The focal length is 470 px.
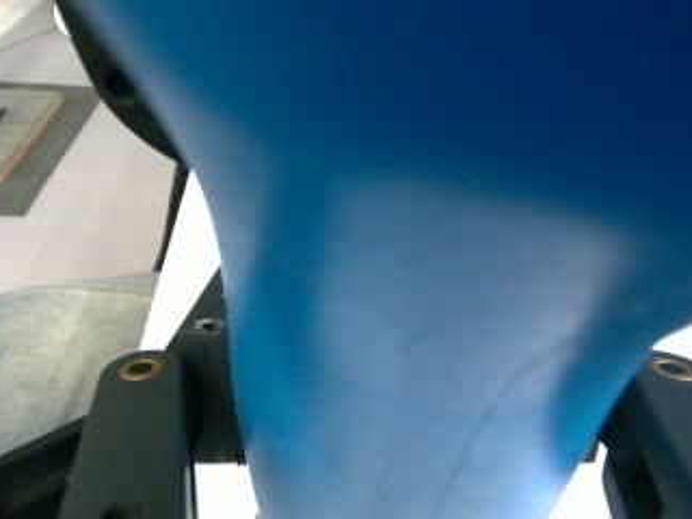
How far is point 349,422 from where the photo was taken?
0.210 ft

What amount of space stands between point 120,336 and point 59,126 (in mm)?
1376

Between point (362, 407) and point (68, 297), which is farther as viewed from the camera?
point (68, 297)

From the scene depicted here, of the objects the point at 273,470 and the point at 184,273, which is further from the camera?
the point at 184,273

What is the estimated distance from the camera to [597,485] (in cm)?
18.5

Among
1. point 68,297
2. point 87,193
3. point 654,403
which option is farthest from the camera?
point 87,193

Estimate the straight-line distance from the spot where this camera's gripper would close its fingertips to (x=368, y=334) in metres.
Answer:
0.059

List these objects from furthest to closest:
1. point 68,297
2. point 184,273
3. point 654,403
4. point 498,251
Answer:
point 68,297, point 184,273, point 654,403, point 498,251

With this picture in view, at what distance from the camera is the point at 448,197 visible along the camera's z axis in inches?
1.66

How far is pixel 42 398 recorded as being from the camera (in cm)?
31.7

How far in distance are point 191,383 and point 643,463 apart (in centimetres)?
6.9

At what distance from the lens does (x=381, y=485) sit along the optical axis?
0.237 feet

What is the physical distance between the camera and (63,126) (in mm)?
1421

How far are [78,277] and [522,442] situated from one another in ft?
3.914

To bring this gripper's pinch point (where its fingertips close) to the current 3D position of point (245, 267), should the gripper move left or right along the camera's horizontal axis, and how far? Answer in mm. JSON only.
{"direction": "left", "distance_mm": 17}

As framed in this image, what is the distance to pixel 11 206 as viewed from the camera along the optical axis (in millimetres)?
1201

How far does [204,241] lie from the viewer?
25.5cm

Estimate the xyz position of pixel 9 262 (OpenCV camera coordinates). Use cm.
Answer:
(-80.0, 0.8, 108.7)

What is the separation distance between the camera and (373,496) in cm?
7.4

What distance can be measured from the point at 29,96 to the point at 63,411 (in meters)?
1.557

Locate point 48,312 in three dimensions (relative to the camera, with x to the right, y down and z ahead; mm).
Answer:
(-223, 40, 344)

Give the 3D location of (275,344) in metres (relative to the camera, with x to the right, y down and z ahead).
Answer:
(-0.009, 0.011, 0.060)

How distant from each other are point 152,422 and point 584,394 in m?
0.058

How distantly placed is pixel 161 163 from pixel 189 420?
1.412 m

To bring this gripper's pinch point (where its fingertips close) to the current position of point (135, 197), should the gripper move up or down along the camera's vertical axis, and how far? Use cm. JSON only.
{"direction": "up", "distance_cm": 17.3}

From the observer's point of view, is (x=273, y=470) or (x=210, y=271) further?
(x=210, y=271)

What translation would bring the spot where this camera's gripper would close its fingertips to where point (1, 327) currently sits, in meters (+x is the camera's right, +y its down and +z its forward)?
(-0.254, 0.043, 0.216)
